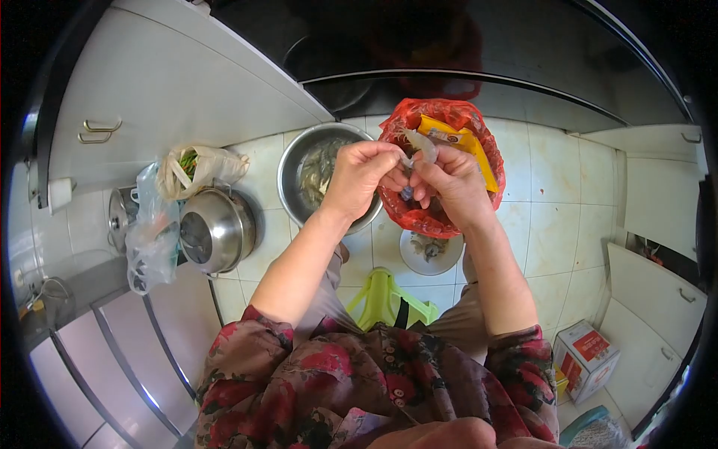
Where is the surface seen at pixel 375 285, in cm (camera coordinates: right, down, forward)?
(4.1, 16.2, 71.0)

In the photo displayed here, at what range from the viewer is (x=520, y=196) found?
2.191 ft

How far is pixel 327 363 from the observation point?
0.807ft

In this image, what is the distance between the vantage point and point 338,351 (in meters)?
0.289

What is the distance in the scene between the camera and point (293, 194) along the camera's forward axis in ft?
2.298

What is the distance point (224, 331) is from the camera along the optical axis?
24.9 centimetres

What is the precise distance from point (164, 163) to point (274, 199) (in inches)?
17.60

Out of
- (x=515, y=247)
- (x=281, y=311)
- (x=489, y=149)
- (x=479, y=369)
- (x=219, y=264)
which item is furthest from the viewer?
(x=515, y=247)

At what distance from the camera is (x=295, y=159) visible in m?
0.679

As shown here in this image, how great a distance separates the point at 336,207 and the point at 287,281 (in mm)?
121

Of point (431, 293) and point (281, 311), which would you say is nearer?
point (281, 311)

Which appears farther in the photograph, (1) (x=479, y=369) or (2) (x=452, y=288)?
(2) (x=452, y=288)

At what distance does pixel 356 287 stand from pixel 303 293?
0.488m

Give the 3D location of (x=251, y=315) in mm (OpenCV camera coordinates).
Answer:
(-159, 118, 290)

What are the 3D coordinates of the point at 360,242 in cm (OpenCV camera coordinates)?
(-0.6, 2.9, 77.4)

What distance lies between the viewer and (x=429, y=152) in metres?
0.250

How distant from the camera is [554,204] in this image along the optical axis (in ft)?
2.122

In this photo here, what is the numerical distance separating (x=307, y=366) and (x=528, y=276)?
0.855 m

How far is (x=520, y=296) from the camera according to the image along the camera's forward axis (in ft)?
0.831

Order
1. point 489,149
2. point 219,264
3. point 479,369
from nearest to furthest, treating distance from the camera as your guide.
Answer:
1. point 479,369
2. point 489,149
3. point 219,264

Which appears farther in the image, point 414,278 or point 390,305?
point 414,278

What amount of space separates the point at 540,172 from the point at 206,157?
112.4 centimetres

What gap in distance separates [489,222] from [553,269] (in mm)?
790
